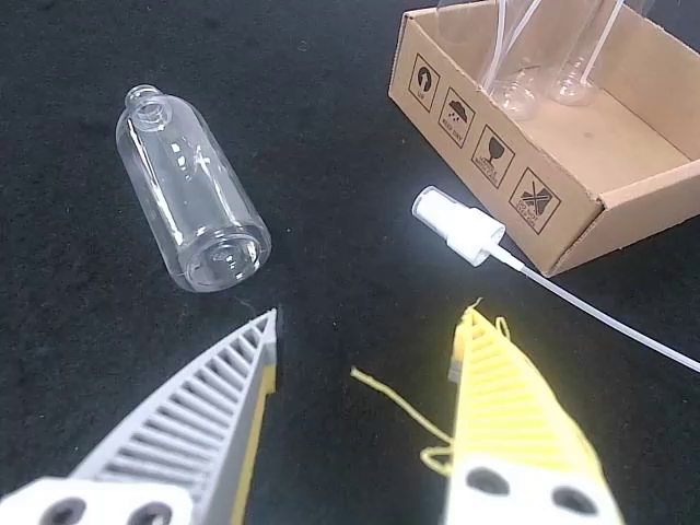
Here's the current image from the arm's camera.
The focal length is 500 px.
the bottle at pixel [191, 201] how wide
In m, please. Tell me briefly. For the bottle at pixel [191, 201], the width is 0.043m.
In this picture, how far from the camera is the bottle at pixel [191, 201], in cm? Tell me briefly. From the lens, the bottle at pixel [191, 201] is about 20.1cm away.
